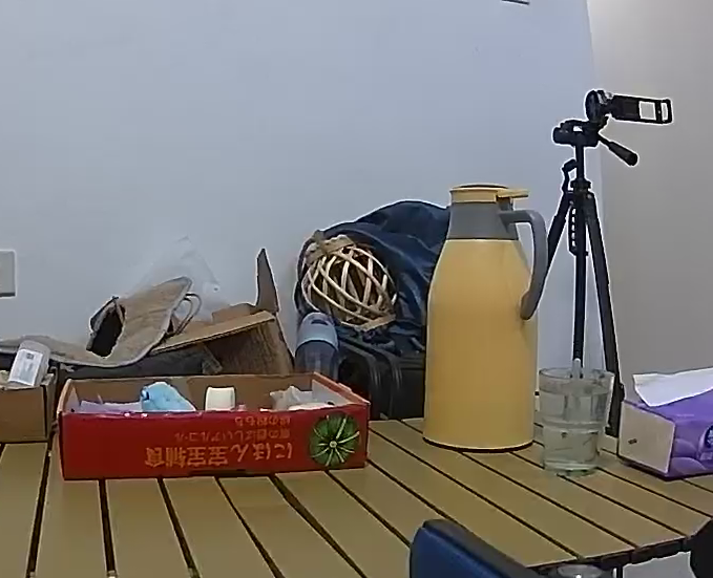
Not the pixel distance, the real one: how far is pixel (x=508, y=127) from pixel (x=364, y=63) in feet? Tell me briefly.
Close to 1.3 ft.
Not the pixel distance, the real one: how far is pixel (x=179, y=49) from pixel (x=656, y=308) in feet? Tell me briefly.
Close to 7.3 ft.
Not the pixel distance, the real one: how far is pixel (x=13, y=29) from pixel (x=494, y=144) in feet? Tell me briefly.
Close to 3.6 ft.
